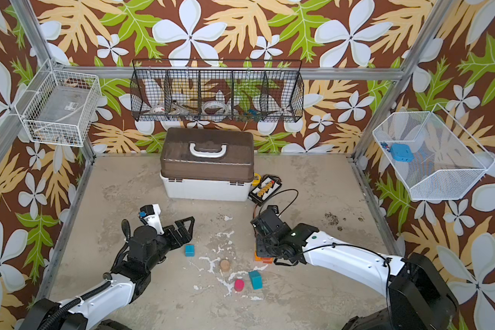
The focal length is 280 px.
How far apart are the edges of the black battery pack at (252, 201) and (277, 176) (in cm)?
15.0
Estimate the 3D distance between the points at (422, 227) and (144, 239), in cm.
86.1
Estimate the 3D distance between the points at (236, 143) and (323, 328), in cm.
62.2
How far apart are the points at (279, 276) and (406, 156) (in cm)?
54.5
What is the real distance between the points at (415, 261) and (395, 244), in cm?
64.9
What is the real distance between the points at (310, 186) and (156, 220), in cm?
66.6
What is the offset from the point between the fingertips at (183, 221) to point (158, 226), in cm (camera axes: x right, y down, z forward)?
-6.0, 0.2, -8.8
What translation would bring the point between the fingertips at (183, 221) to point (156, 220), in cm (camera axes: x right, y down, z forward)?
-6.8, -1.4, -8.3
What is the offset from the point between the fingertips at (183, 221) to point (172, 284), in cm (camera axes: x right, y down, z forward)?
-3.4, 19.9, 1.4
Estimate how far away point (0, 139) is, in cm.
69.5
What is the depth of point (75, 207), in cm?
111.5
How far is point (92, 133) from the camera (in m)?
1.176
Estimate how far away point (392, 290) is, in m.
0.437
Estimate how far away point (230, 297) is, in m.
0.852
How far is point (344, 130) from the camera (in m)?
1.173
